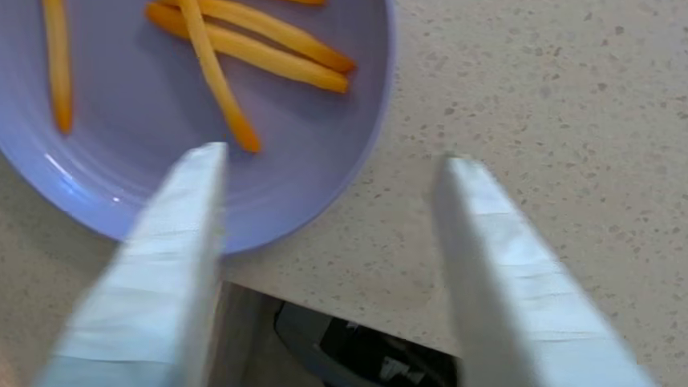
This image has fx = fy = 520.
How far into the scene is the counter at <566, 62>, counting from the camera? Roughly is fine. It's about 9 inches away.
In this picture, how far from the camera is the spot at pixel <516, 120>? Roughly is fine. I'd say 9 inches.
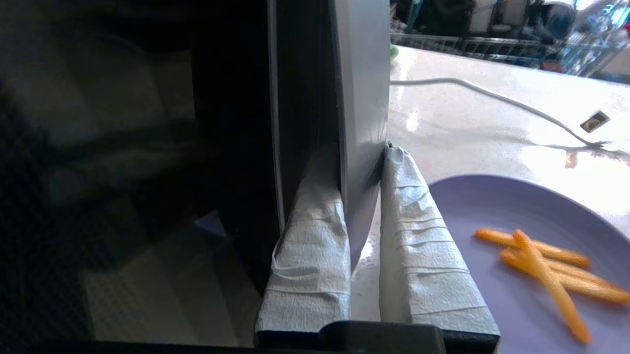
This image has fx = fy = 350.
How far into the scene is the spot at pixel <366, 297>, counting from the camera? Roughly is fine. It's about 11 inches away.
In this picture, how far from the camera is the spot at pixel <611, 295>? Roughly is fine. I'd say 10 inches.
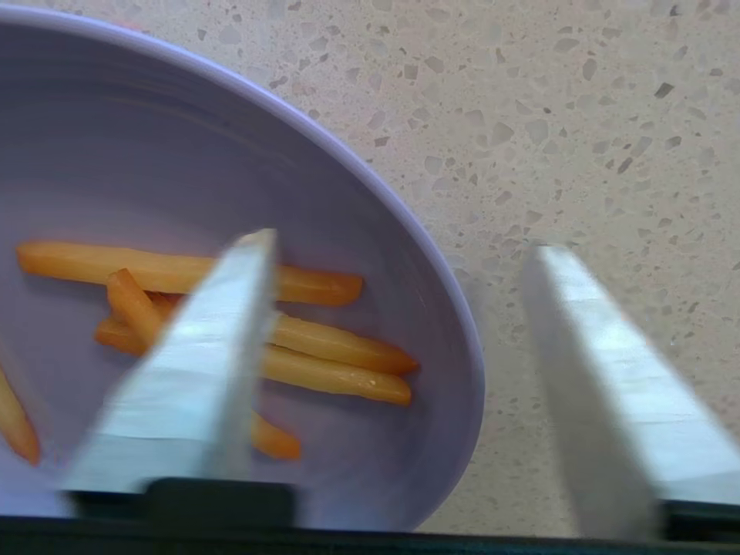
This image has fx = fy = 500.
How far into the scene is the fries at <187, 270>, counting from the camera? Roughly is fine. It's about 5 inches away.
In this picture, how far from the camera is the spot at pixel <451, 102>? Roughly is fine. I'd say 5 inches.
